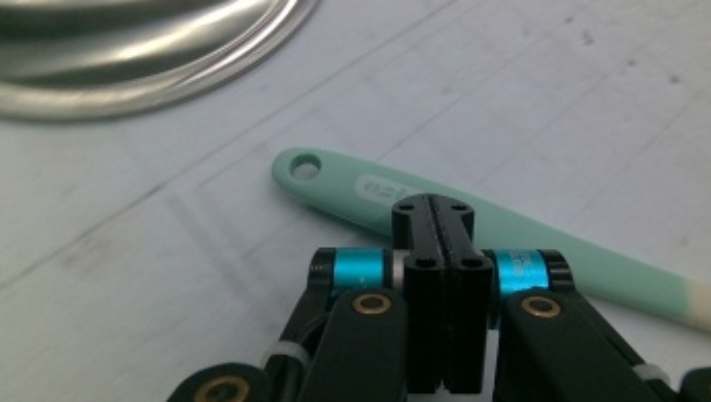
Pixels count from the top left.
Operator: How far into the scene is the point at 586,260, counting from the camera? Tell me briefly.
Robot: Depth: 0.103 metres.
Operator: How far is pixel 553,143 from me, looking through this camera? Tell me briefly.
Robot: Roughly 0.128 metres from the viewpoint.
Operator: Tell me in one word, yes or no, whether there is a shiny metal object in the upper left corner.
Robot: Yes
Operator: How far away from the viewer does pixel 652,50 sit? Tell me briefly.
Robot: Roughly 0.144 metres from the viewpoint.
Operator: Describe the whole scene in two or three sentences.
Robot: A black robotic gripper with bright blue cylindrical parts reaches in from the bottom, its jaws closed. Beyond it, a mint-green handle with a hole at one end lies diagonally on a pale, marked surface. Part of a shiny, rounded metal object shows in the upper left corner.
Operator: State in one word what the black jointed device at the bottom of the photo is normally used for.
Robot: Gripping
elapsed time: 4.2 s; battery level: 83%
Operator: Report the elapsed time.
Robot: The elapsed time is 4.2 s.
